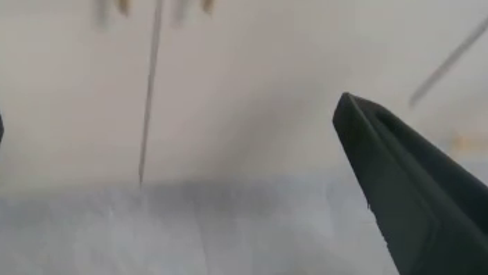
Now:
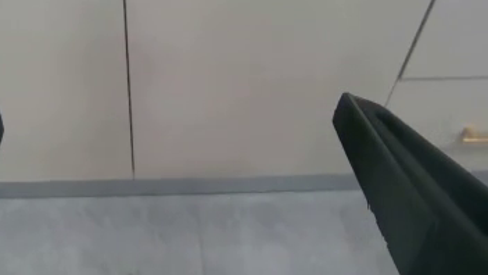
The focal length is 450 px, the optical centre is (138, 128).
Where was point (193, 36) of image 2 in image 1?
[223, 79]
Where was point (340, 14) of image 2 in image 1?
[371, 58]
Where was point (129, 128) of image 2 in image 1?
[142, 148]
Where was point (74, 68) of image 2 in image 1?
[93, 109]
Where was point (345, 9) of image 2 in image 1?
[378, 54]
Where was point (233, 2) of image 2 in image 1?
[271, 52]
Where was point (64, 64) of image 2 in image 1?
[83, 106]
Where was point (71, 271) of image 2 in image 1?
[82, 268]
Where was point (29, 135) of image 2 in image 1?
[38, 159]
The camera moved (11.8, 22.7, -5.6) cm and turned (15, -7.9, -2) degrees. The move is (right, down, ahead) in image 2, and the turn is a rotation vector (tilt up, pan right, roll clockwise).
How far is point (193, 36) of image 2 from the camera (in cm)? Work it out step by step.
In image 1: (223, 79)
Lens distortion: small
With the camera's turn undone = (223, 79) rotated by (-15, 7.9, 2) degrees = (290, 202)
Shift in y = 202 - 36 = 166 px
Pixels from centre = 202 - 128 = 74 px
Depth = (focal length * move down - pixels from centre * move ahead) / shift = (450 * 22.7 - 74 * (-5.6)) / 166 = (10215 - (-414.4)) / 166 = 10629.4 / 166 = 64.0 cm
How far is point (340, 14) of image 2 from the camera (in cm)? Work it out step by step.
In image 1: (371, 58)
Lens distortion: small
With the camera's turn undone = (371, 58) rotated by (-15, 7.9, 2) degrees = (456, 186)
Shift in y = 186 - 14 = 172 px
Pixels from centre = 186 - 128 = 58 px
Depth = (focal length * move down - pixels from centre * move ahead) / shift = (450 * 22.7 - 58 * (-5.6)) / 172 = (10215 - (-324.8)) / 172 = 10539.8 / 172 = 61.3 cm
